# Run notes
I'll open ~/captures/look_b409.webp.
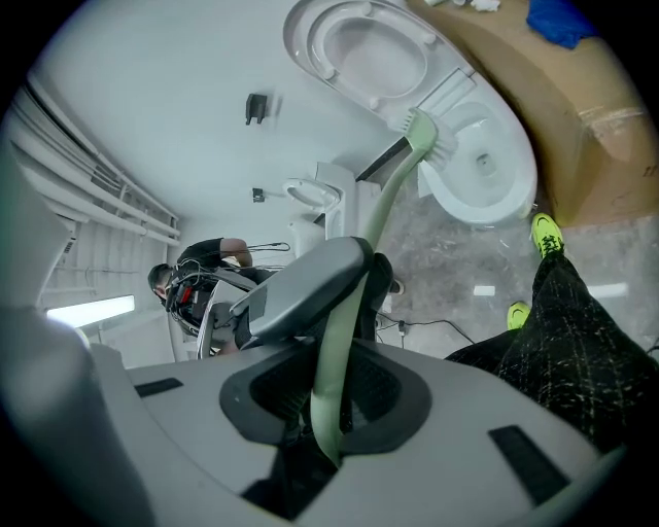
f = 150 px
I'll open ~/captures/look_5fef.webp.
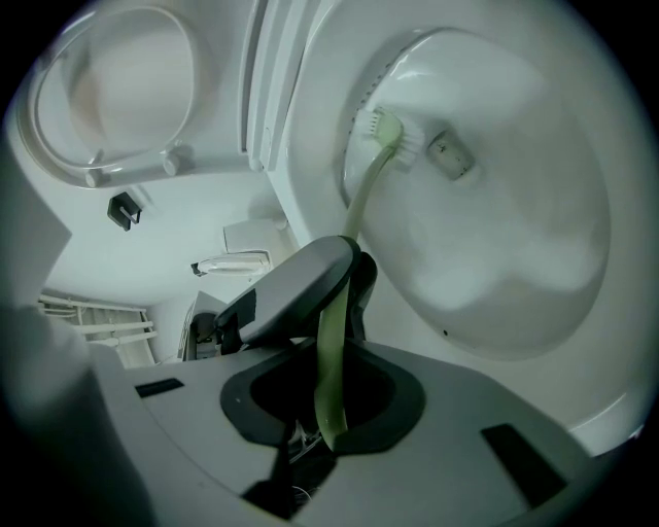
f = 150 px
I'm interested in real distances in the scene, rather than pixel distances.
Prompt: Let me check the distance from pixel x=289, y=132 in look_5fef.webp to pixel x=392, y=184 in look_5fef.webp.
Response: approximately 8.1 inches

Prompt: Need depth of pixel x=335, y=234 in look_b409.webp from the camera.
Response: approximately 51.8 inches

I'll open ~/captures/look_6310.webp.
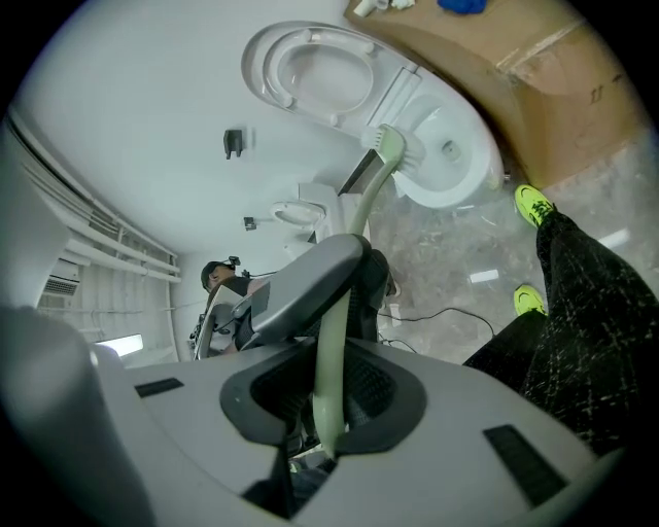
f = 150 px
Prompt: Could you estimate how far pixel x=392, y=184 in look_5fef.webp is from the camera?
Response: approximately 10.8 inches

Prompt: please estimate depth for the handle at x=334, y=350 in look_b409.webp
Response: approximately 3.6 inches

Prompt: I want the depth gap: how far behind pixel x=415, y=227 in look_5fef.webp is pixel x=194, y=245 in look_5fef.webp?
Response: approximately 34.0 inches

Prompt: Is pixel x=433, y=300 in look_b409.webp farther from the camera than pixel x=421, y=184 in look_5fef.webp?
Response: yes

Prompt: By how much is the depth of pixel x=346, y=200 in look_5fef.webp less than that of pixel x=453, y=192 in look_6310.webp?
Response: 3.3 inches

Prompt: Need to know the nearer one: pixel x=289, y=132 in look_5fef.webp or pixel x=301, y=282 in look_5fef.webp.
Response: pixel x=301, y=282 in look_5fef.webp

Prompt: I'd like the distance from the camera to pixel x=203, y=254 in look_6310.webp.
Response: approximately 104.4 inches

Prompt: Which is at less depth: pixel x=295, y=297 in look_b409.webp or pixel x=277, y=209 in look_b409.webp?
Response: pixel x=295, y=297 in look_b409.webp

